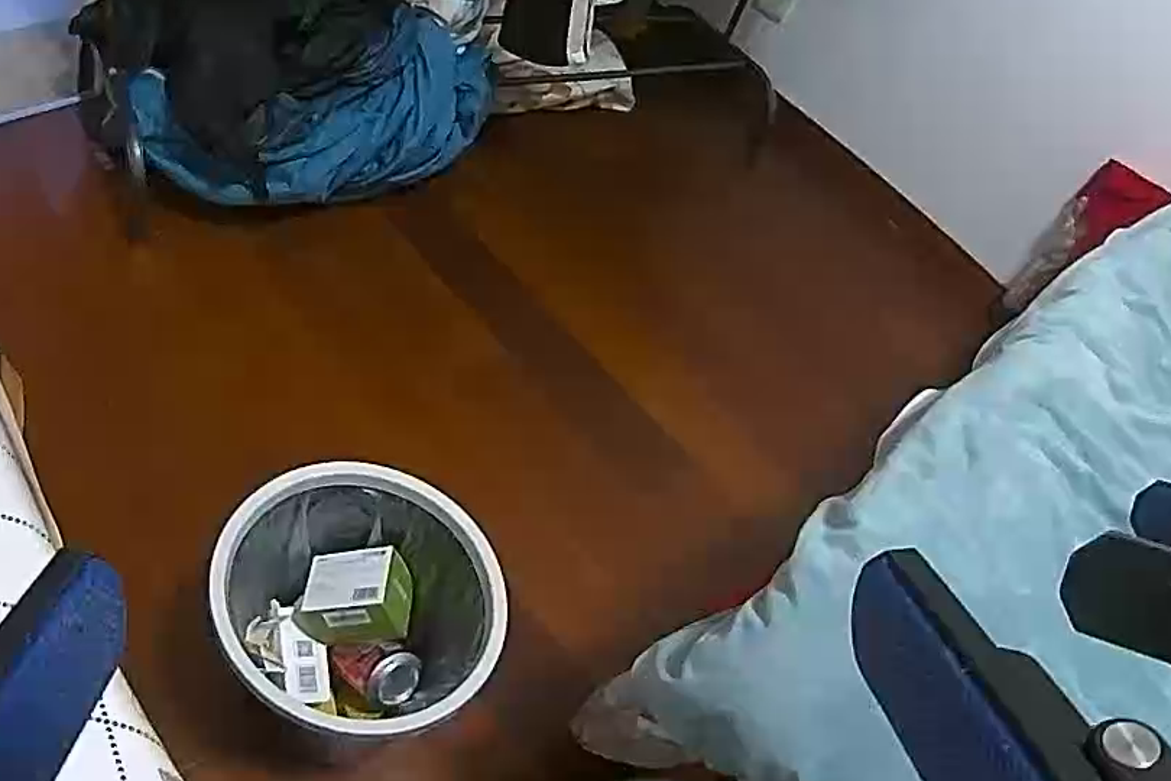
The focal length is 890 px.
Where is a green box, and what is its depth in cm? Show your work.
Position in the image: (359, 595)
Opposite edges: (302, 597), (413, 593)
Apparent span = √((413 − 302)² + (597 − 593)²) = 111 px
True span ≈ 10.5 cm
Distance = focal length × true span ÷ apparent span = 890 × 10.5 ÷ 111 = 84.2 cm
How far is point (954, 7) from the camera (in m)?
1.622
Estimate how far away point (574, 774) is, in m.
0.884
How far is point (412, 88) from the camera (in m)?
1.336
